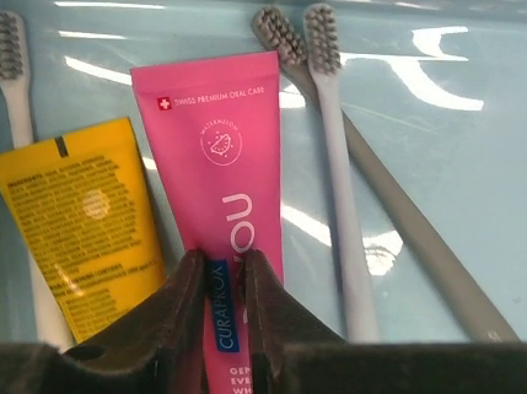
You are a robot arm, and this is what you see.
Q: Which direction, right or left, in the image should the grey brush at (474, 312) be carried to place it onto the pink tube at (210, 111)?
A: left
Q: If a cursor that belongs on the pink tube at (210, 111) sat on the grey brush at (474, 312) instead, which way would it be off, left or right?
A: right
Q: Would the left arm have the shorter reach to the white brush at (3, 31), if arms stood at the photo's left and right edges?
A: yes
